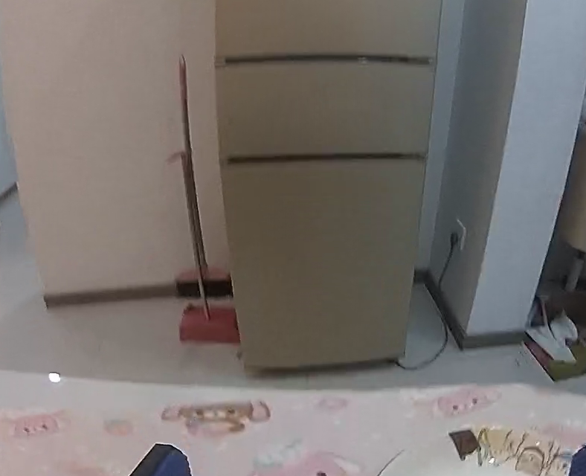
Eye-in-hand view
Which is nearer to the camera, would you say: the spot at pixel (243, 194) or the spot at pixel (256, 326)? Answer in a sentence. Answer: The spot at pixel (243, 194) is nearer the lens.
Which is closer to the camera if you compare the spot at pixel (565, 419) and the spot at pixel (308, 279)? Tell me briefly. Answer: The spot at pixel (565, 419), I think.
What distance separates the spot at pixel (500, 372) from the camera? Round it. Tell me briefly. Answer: Close to 1.4 m.
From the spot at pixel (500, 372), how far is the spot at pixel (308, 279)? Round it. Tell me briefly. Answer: Roughly 0.7 m.
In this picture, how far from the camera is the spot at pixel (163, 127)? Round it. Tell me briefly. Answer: About 1.5 m from the camera.
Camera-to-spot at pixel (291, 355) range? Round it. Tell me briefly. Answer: Estimated at 1.4 m.
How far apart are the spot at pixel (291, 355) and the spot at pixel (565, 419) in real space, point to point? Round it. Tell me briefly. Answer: Around 1.1 m.
